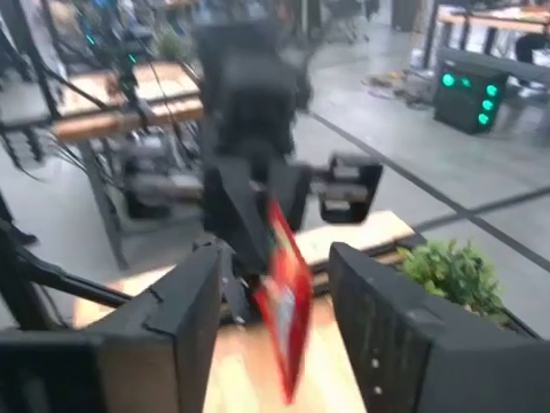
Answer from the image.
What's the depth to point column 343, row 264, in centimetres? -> Approximately 9.5 centimetres.
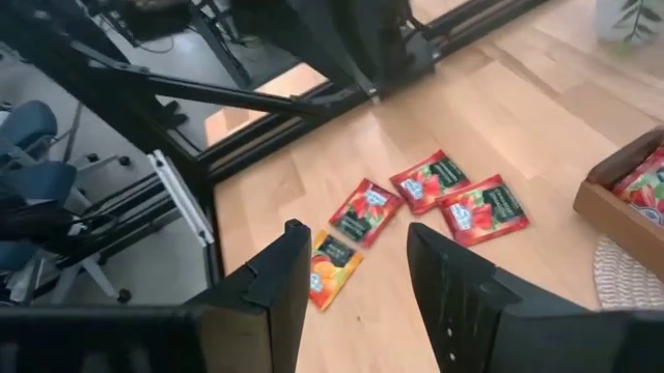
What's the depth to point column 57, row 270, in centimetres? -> Approximately 194.4 centimetres.
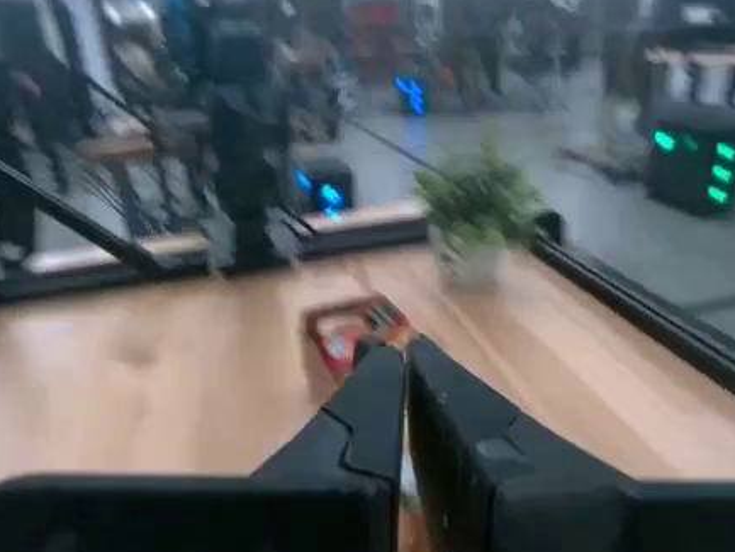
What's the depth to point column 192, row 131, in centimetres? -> Approximately 52.6 centimetres.
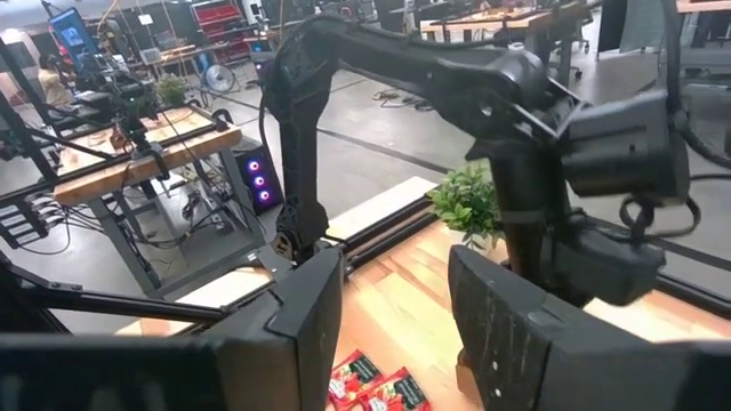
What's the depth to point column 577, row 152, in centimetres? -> Approximately 27.2 centimetres.
